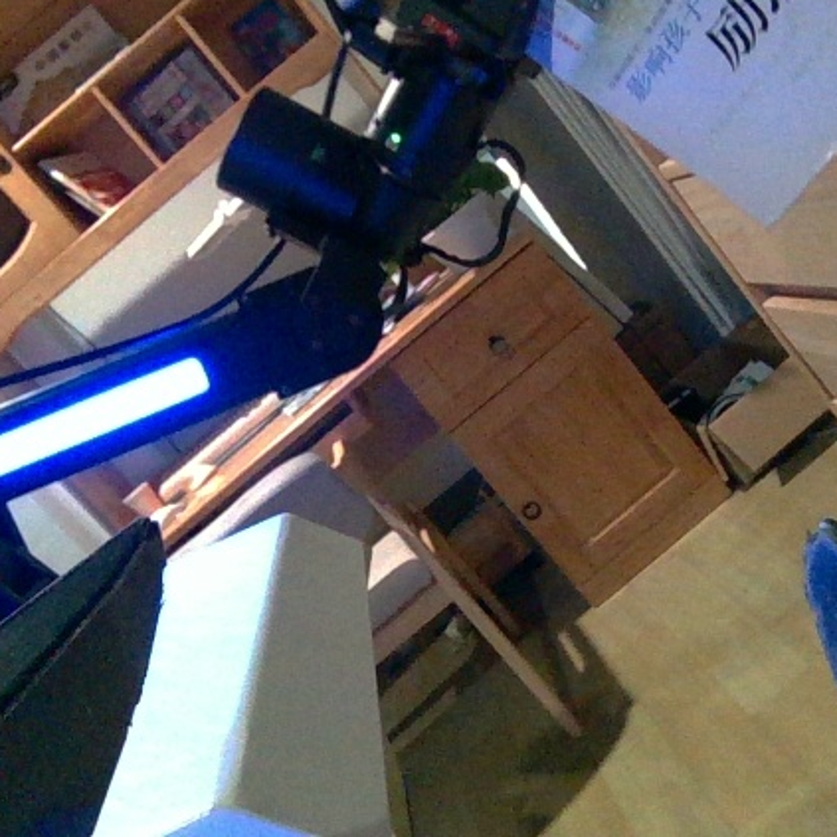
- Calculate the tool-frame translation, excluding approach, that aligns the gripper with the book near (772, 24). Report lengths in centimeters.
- right by 13.1 cm, up by 3.4 cm
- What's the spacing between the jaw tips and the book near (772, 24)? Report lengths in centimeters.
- 29.0 cm
